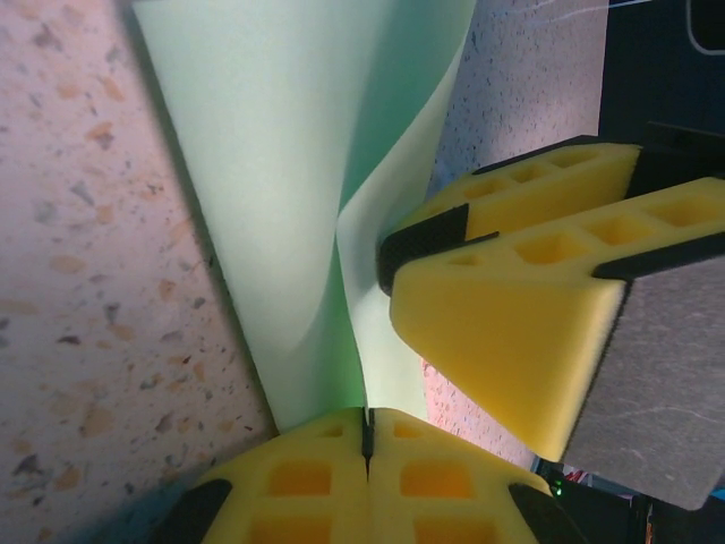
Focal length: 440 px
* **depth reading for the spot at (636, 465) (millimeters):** 76
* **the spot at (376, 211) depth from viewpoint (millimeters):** 99
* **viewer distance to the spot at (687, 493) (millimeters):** 79
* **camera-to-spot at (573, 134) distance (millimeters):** 333
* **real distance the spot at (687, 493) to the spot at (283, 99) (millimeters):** 99
